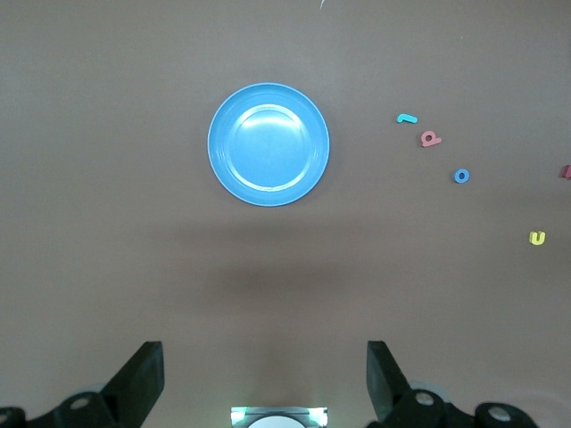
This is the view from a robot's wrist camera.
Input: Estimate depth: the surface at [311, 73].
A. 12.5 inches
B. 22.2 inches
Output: B
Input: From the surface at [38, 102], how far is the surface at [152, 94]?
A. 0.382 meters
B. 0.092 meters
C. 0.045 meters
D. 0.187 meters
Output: D
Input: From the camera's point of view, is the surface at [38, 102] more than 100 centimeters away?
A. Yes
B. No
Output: B
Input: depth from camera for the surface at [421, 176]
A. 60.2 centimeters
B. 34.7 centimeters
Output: A
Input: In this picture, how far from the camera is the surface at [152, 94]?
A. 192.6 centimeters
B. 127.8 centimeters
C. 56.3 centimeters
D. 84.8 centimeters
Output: C
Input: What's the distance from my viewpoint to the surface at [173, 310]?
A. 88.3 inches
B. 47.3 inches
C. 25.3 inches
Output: C
